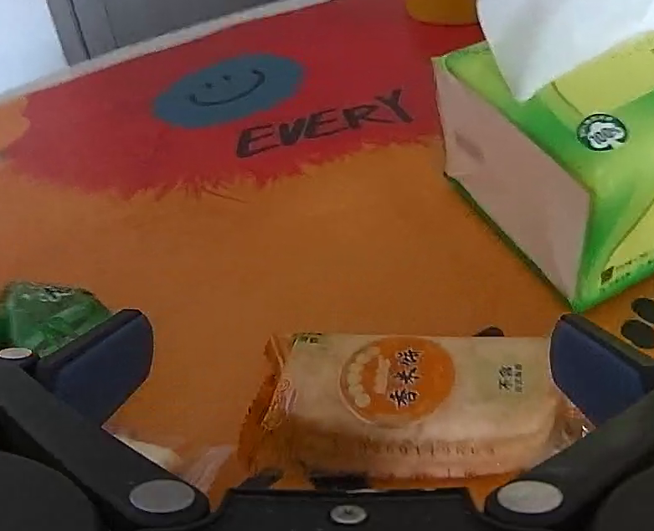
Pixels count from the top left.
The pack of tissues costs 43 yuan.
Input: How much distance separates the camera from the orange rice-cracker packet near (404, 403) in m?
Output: 0.161
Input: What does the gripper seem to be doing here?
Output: Picking up a packaged snack
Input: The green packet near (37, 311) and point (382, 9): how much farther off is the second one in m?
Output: 0.232
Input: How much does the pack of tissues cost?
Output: The pack of tissues costs 43 yuan.
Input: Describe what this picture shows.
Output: A black gripper is positioned around an orange and clear snack packet on a red and orange surface, with a green pack of tissues to the right and a green wrapped item to the left.
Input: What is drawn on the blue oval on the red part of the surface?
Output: A smiley face
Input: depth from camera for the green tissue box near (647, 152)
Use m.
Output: 0.164
